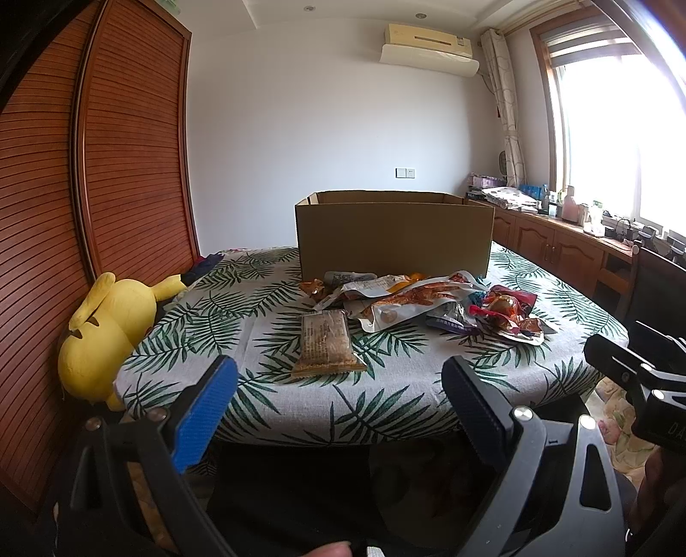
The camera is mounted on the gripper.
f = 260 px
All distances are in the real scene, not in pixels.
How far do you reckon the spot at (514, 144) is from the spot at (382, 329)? Around 2.265 metres.
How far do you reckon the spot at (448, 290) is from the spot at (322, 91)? Around 2.194 metres.
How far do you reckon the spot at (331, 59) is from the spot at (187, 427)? Around 2.507 metres.
